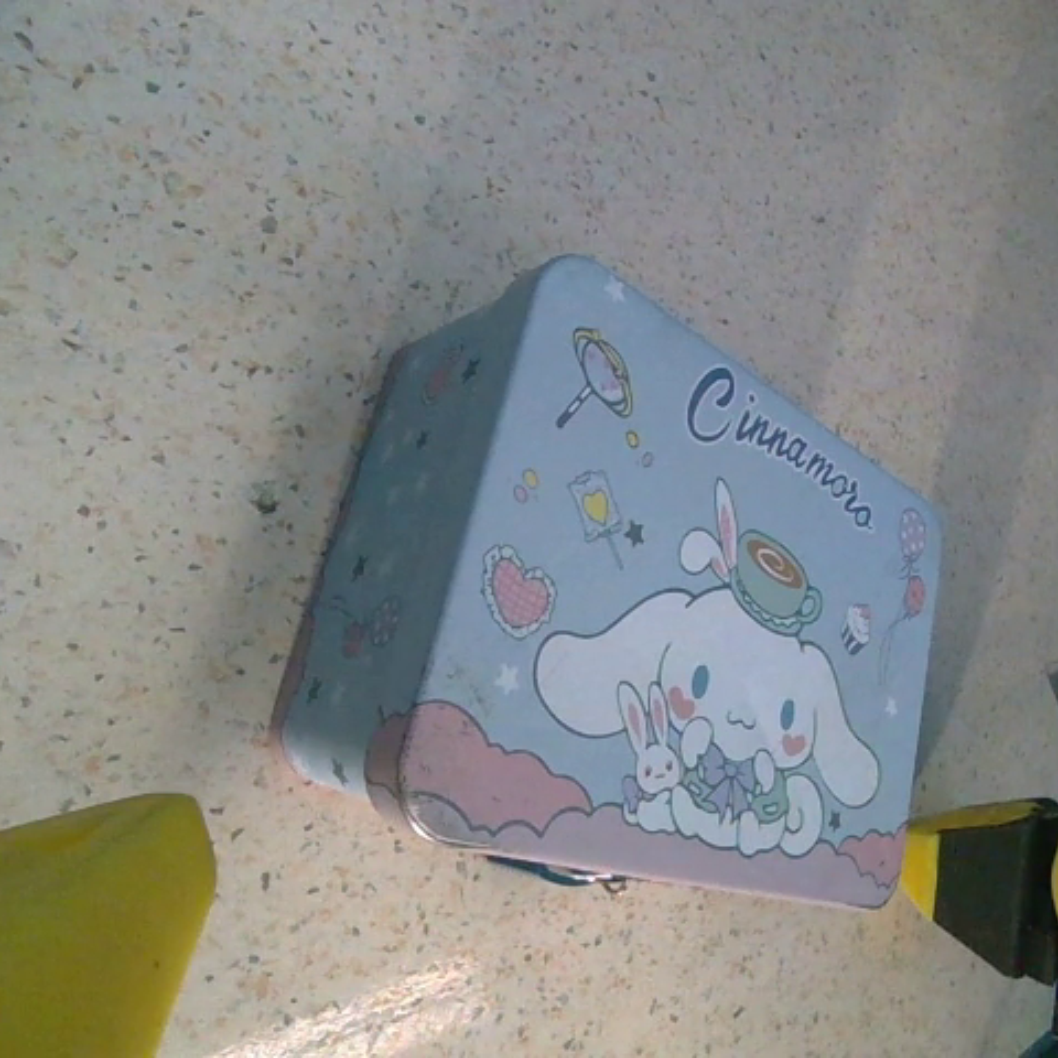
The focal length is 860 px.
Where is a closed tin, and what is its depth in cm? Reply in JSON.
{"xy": [620, 618], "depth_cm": 19.2}
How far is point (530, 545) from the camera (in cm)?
17.8
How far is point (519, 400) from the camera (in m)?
0.178
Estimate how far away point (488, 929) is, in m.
0.248
